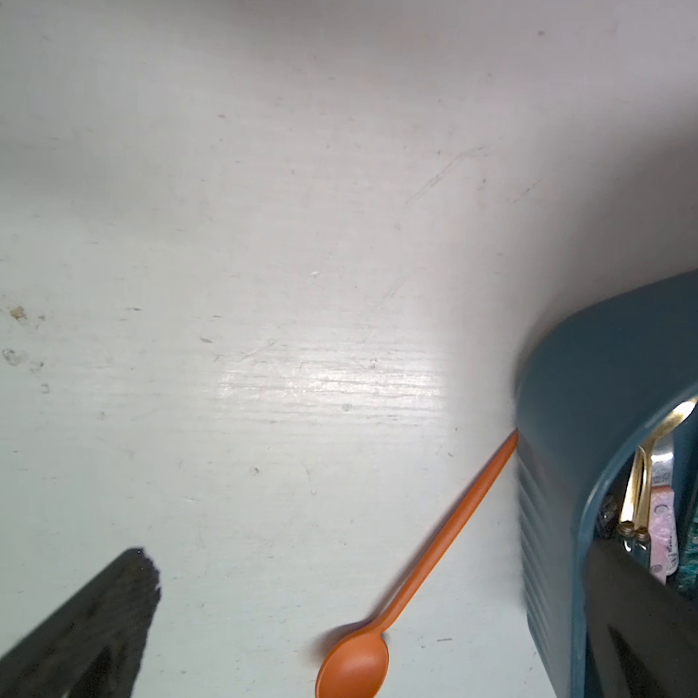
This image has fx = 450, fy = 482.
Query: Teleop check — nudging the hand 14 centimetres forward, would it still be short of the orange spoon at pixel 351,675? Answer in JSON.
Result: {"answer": false}
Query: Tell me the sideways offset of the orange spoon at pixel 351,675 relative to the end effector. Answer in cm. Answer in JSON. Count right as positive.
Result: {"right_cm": -1.3}
